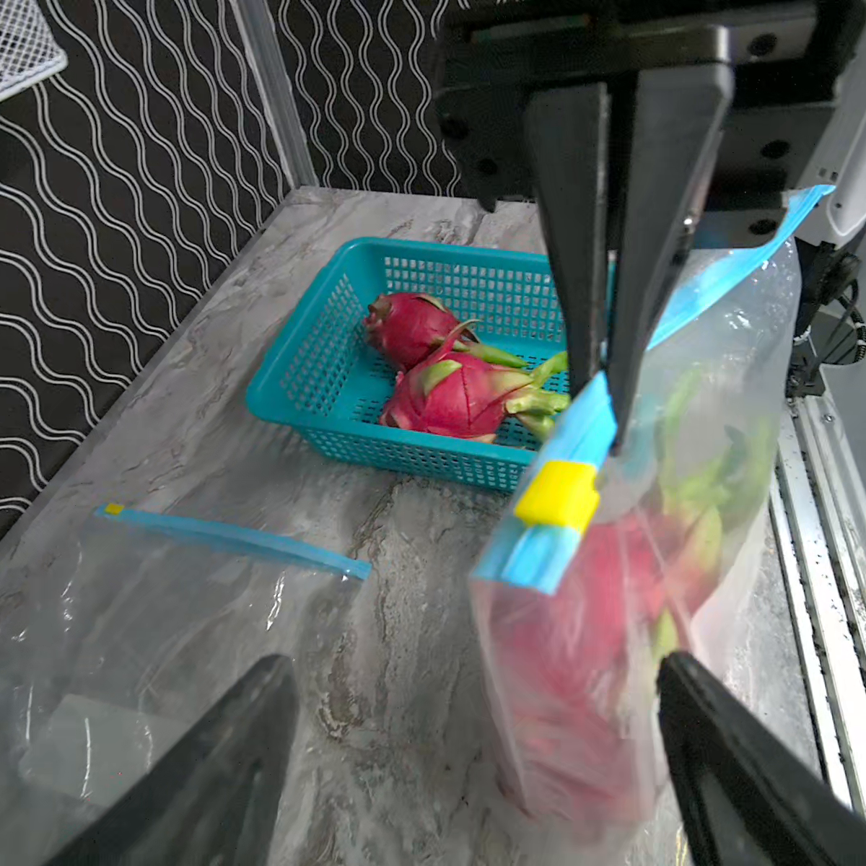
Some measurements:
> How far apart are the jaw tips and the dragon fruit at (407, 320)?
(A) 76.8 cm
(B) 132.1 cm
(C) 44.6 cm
C
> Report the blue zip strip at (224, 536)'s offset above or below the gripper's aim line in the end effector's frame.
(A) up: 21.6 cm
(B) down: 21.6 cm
B
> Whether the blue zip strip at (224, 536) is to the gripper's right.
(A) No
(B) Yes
A
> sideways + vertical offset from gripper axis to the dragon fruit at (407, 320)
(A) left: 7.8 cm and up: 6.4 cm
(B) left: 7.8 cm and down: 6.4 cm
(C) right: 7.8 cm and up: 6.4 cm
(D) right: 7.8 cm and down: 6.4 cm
B
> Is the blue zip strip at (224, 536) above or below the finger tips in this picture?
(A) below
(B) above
B
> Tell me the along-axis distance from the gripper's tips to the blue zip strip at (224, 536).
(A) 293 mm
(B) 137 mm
A
